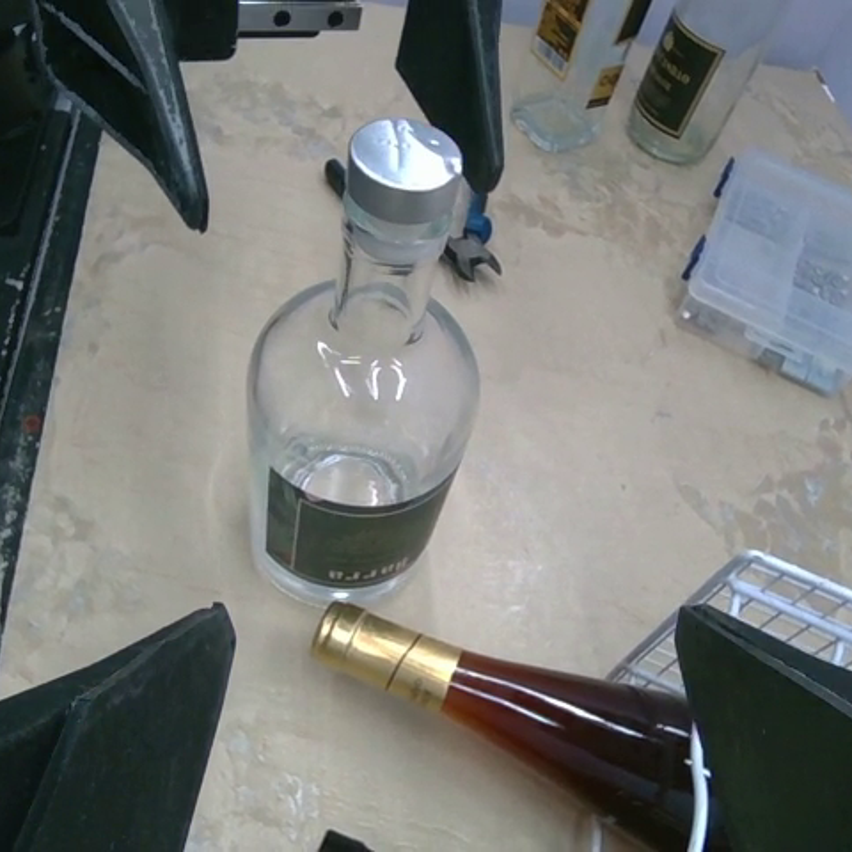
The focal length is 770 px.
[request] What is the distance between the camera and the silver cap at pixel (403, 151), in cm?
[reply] The range from the camera to the silver cap at pixel (403, 151) is 22 cm.
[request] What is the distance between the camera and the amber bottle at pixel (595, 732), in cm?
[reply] The range from the camera to the amber bottle at pixel (595, 732) is 32 cm.
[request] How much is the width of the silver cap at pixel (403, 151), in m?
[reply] The span of the silver cap at pixel (403, 151) from edge to edge is 0.03 m.
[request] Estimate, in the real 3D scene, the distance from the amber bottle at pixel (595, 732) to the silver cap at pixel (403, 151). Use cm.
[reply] The 3D distance between the amber bottle at pixel (595, 732) and the silver cap at pixel (403, 151) comes to 24 cm.
